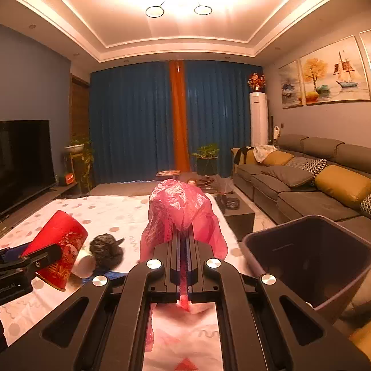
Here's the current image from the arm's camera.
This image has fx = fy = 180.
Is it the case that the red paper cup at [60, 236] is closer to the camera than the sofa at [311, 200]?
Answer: Yes
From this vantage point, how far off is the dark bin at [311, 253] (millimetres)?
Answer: Approx. 346 mm
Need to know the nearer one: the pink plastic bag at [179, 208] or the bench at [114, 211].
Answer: The pink plastic bag
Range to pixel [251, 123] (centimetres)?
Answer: Approx. 316.8 cm
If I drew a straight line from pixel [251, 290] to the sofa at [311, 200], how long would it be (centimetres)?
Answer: Approx. 155.8 cm
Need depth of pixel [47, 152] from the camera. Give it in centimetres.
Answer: Approx. 164.1 cm
